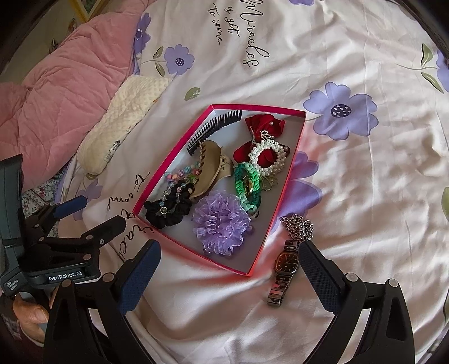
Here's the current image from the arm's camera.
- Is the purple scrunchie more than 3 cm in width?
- Yes.
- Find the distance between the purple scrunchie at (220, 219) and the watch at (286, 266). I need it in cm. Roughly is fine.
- 10 cm.
